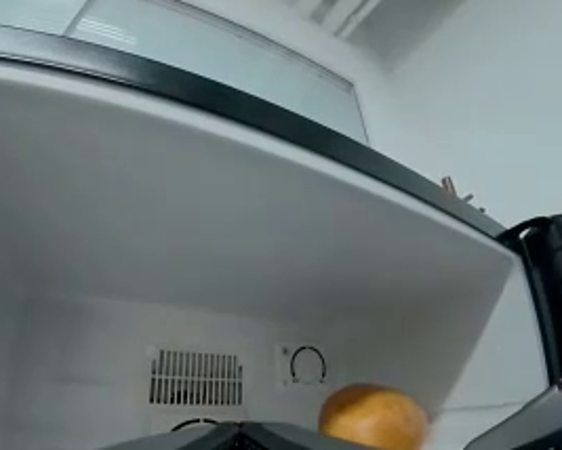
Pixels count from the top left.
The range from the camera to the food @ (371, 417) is 0.17 metres.
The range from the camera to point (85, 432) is 0.18 metres.
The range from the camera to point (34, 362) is 0.19 metres.
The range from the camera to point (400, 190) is 0.16 metres.
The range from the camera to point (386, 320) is 0.30 metres.
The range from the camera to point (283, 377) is 0.29 metres.
